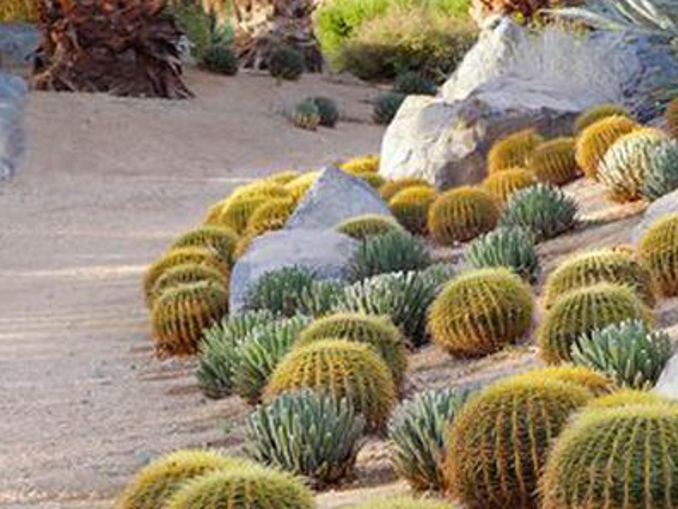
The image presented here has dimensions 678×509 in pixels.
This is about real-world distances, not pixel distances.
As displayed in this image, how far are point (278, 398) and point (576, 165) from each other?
12.2m

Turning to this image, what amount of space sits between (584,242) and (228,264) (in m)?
3.32

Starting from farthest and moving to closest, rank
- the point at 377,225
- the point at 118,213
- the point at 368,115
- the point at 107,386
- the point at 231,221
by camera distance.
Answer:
the point at 368,115 > the point at 118,213 > the point at 231,221 > the point at 377,225 > the point at 107,386

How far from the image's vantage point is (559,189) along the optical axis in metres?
24.0

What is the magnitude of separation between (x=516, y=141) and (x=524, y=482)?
16.1 m

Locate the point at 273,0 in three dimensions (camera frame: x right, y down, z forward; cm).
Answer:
(-94, -362, 5356)

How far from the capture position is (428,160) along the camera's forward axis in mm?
28703

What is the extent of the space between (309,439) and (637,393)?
2.12 m

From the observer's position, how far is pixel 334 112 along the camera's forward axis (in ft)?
156

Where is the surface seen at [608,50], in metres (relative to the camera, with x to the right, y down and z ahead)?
(2.16, -1.63, 30.01)

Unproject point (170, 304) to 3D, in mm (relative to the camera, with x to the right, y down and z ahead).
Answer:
(-905, 266, 20160)

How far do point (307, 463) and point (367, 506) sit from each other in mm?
3599

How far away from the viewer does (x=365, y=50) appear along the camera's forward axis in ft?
191

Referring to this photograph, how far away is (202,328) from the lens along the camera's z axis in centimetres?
1989

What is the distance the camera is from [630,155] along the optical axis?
23236 mm

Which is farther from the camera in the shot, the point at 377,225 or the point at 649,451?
the point at 377,225

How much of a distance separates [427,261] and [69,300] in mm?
4058

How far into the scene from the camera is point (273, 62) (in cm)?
5176

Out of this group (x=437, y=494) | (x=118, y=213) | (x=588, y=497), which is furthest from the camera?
(x=118, y=213)

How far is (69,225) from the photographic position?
31.5 meters

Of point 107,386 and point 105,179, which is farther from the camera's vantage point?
point 105,179

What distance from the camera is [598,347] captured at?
14.3m

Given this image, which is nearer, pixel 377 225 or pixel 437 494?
pixel 437 494
